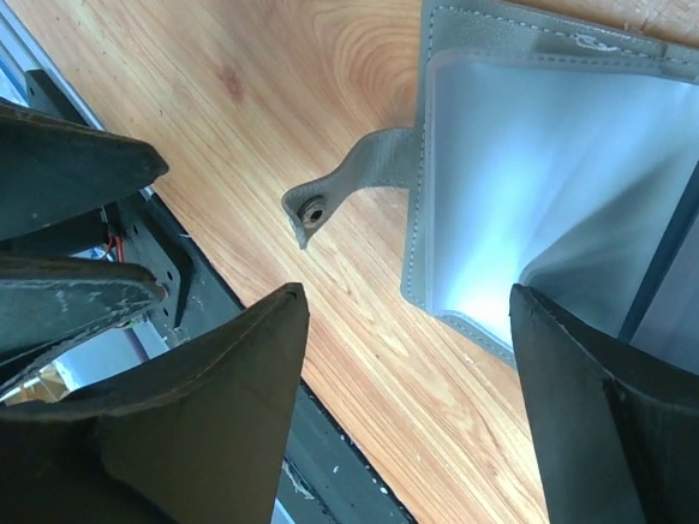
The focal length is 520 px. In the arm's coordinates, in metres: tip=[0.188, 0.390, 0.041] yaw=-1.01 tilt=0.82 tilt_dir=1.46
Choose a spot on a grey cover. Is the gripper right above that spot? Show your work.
Grey cover: at (470, 22)
Spot straight below the gripper: (432, 272)
Offset right in the picture ≈ 0.010 m
Offset up in the picture ≈ 0.073 m
Picture right, in the arm's axes = (cos(yaw), sin(yaw)) = (cos(-1.01), sin(-1.01)) = (0.532, -0.847)
Picture up, in the arm's axes = (-sin(yaw), cos(yaw)) = (0.847, 0.532)
Move = offset right × picture right + offset up × picture up = 0.010 × (0.532, -0.847) + 0.073 × (0.847, 0.532) = (0.067, 0.030) m
Goal = tip + move = (0.188, 0.390) + (0.067, 0.030) = (0.255, 0.420) m
Distance to move = √(0.067² + 0.030²) = 0.073 m
Lined up (within 0.02 m)? 0.073 ≥ 0.02, so no
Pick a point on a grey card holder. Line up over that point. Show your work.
Grey card holder: at (664, 180)
Spot straight below the gripper: (432, 272)
Offset right in the picture ≈ 0.063 m
Offset up in the picture ≈ 0.042 m
Picture right, in the arm's axes = (cos(yaw), sin(yaw)) = (cos(-1.01), sin(-1.01)) = (0.532, -0.847)
Picture up, in the arm's axes = (-sin(yaw), cos(yaw)) = (0.847, 0.532)
Move = offset right × picture right + offset up × picture up = 0.063 × (0.532, -0.847) + 0.042 × (0.847, 0.532) = (0.069, -0.031) m
Goal = tip + move = (0.188, 0.390) + (0.069, -0.031) = (0.257, 0.359) m
Distance to move = √(0.069² + (-0.031)²) = 0.076 m
Lined up before moving (within 0.02 m)? 0.076 ≥ 0.02, so no
